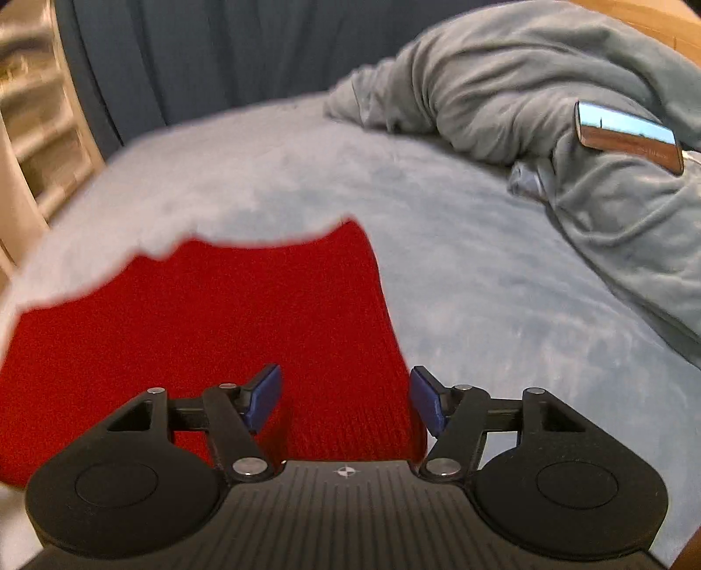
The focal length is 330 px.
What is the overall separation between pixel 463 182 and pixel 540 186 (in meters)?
0.12

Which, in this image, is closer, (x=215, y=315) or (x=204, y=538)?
(x=204, y=538)

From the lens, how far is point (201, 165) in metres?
0.66

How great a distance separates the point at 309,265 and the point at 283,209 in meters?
0.17

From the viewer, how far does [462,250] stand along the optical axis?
348 mm

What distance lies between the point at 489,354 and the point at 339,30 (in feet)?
3.90

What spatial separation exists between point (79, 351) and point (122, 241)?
269 millimetres

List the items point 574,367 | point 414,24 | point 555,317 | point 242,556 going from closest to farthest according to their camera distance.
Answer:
point 242,556 → point 574,367 → point 555,317 → point 414,24

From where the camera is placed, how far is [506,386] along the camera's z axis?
0.758ft

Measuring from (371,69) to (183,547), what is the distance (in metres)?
0.91

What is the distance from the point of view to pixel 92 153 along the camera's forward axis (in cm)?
95.8

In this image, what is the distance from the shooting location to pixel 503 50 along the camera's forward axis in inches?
14.39

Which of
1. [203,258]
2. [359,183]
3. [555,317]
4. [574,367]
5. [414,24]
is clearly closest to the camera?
[574,367]

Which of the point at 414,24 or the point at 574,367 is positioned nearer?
the point at 574,367

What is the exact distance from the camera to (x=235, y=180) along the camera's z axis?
1.824 ft

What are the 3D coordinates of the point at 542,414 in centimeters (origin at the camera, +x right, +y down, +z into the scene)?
(5.7, 3.4, 8.0)

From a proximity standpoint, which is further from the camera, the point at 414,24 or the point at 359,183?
the point at 414,24

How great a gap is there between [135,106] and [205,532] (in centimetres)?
139.6

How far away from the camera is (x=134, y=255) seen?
36.7cm

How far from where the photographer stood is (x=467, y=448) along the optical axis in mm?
65

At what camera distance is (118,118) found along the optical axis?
90.6cm

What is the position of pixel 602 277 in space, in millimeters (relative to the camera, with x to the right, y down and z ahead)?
(287, -24, 292)

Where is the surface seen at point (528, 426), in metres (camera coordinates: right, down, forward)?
(0.046, 0.033, 0.071)
